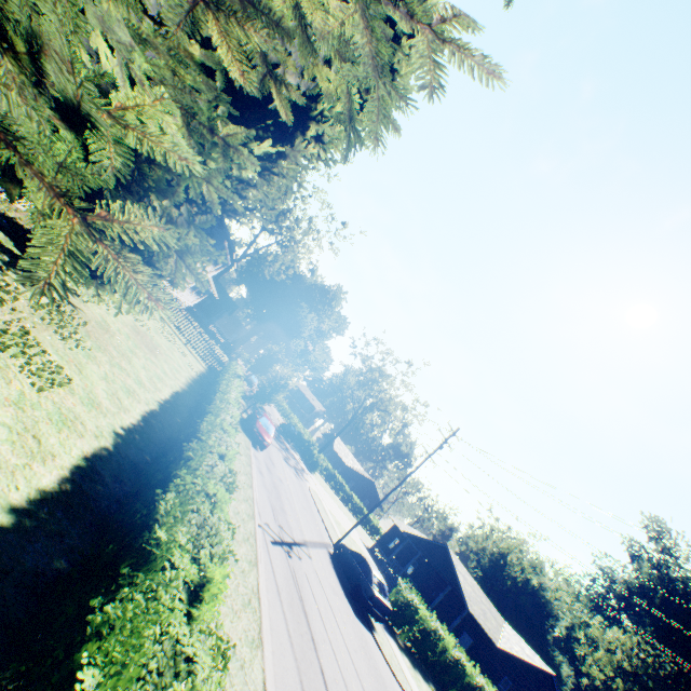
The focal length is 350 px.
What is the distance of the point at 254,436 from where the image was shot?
74.5 ft

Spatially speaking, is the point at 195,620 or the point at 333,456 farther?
the point at 333,456

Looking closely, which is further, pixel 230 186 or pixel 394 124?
pixel 230 186

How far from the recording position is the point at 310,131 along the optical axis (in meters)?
11.8

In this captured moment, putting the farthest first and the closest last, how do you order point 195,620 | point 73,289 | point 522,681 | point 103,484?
1. point 522,681
2. point 73,289
3. point 103,484
4. point 195,620

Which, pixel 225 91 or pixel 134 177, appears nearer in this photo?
pixel 134 177

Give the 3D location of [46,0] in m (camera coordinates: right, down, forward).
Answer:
(-1.72, -1.98, 1.99)

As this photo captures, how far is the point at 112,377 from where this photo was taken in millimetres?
10297

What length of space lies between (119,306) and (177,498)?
9469 millimetres

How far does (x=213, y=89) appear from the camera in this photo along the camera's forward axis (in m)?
4.18

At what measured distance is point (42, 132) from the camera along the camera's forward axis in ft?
7.09

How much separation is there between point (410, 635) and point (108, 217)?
28.3m

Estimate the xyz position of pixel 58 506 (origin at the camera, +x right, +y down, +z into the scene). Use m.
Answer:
(-4.32, 2.43, 5.21)

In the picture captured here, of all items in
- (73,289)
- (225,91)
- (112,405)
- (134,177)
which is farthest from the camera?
(73,289)

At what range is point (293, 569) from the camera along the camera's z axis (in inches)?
496

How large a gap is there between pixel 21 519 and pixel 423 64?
695 centimetres

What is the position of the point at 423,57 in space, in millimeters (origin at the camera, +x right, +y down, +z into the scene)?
(662, -2435, 2924)

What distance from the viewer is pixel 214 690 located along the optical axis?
2.73 m

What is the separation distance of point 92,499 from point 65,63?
21.3ft

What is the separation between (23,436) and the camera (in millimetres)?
5551

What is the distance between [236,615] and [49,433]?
16.9ft

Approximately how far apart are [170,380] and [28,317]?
25.5 ft

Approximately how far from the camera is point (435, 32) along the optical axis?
9.61ft
